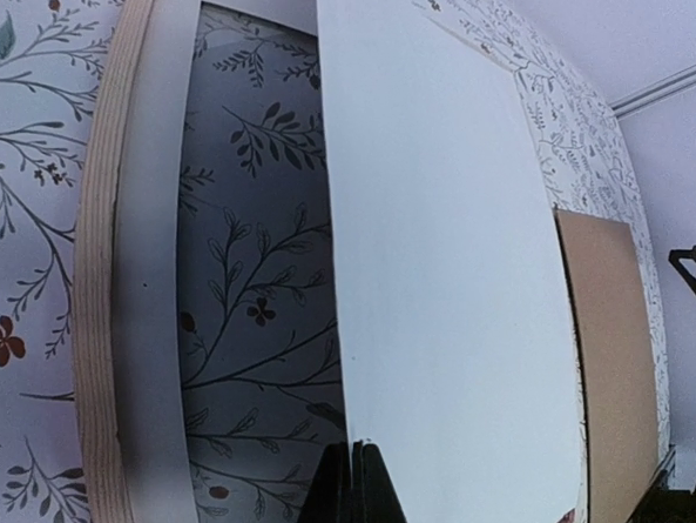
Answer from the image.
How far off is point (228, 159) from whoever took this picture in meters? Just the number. 0.176
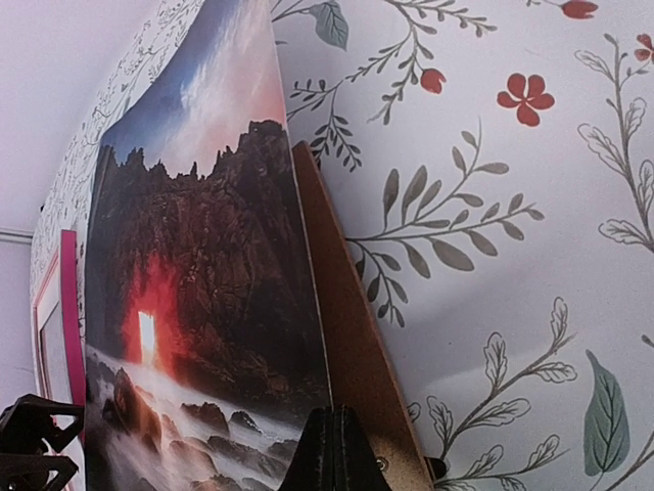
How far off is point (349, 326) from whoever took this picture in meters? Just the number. 0.106
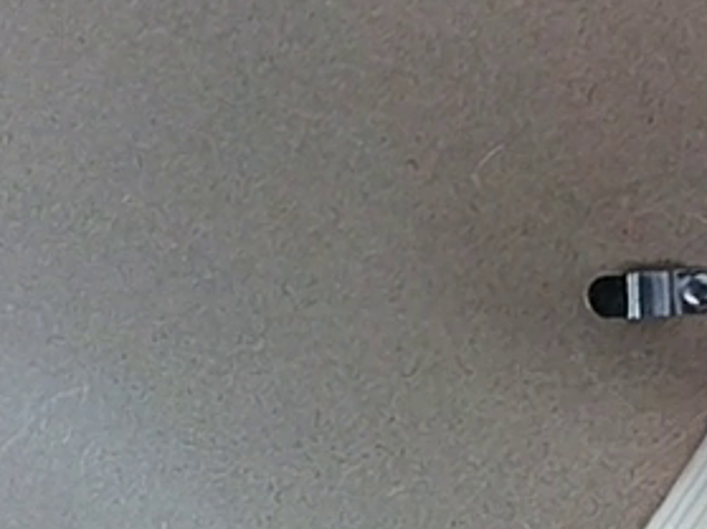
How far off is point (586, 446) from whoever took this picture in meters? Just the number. 0.142
